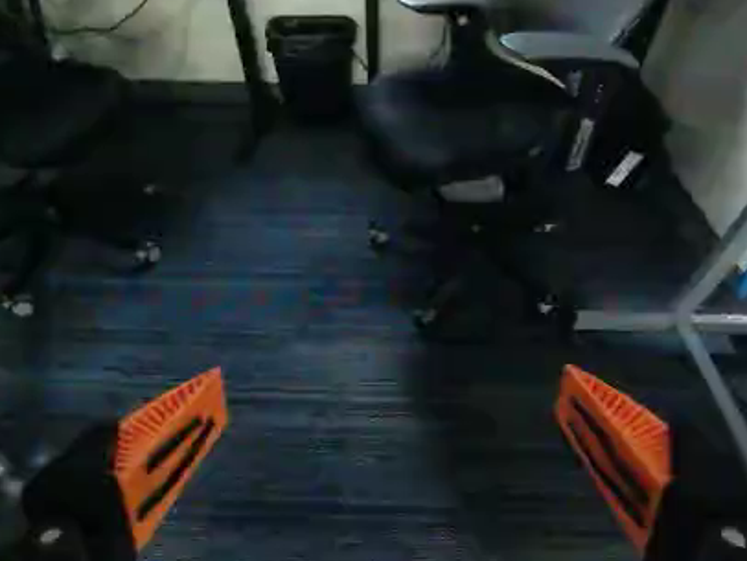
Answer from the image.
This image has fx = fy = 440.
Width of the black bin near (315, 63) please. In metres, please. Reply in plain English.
Somewhere near 0.33 m.

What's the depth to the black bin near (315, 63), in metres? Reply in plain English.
1.83 m or so.

